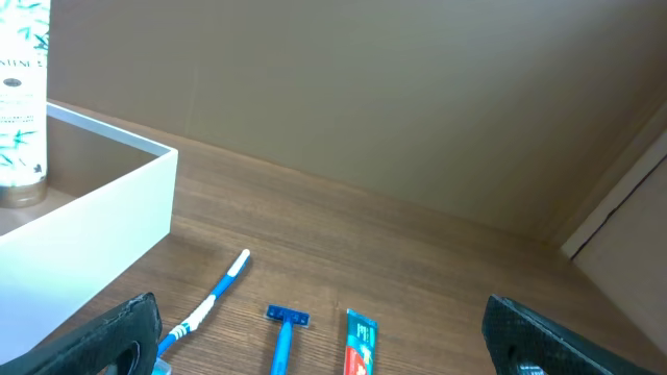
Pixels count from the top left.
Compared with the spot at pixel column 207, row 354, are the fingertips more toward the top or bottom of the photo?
top
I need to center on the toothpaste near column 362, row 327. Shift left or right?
right
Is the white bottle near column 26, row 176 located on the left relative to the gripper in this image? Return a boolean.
true
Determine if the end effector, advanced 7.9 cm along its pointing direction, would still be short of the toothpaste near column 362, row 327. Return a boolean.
true
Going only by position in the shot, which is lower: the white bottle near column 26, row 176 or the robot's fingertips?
the robot's fingertips
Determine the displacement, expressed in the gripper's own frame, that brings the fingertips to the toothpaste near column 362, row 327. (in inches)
right by 1.2, down by 7.4 and forward by 6.6
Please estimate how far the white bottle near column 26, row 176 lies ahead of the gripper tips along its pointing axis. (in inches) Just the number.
9.1
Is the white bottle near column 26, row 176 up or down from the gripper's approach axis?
down
